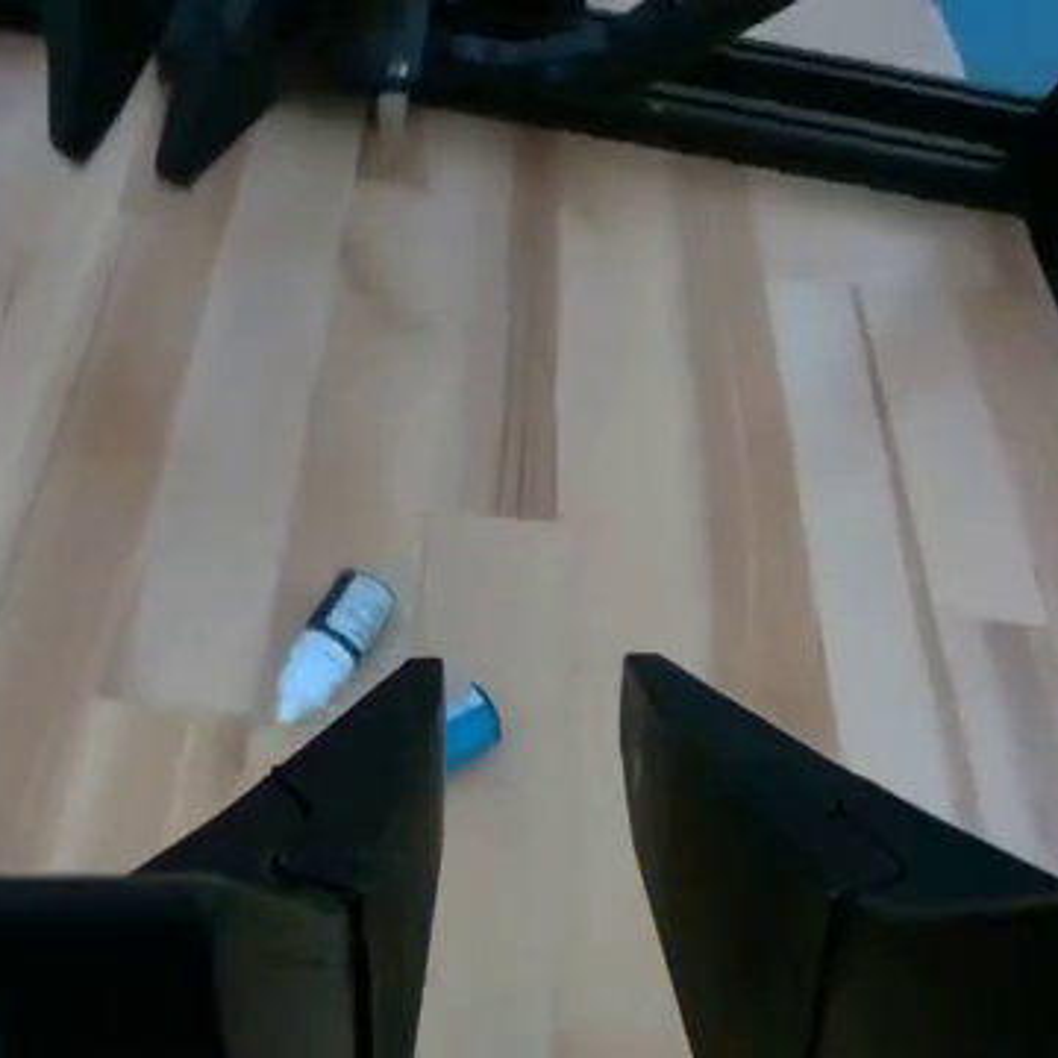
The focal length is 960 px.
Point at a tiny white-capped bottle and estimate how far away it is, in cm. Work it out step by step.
Position in the image: (351, 615)
Opposite edges: (278, 721), (376, 579)
Apparent size = √((376 - 278)² + (721 - 579)²) = 173 px
Physical size ≈ 4.9 cm
Distance = focal length × physical size / apparent size = 960 × 4.9 / 173 = 27.2 cm
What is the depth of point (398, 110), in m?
0.409
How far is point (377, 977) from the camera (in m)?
0.067
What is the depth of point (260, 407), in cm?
32.4
